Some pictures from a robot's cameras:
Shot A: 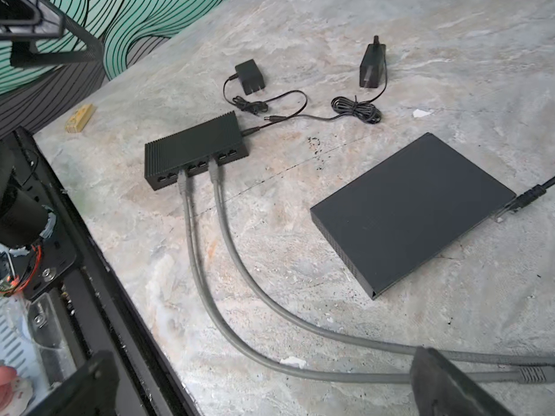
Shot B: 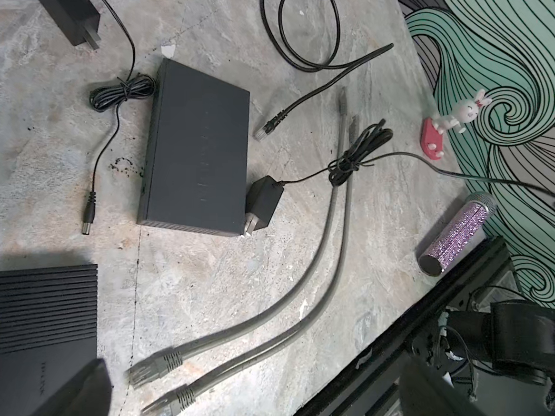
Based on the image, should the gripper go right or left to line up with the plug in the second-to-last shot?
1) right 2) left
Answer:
1
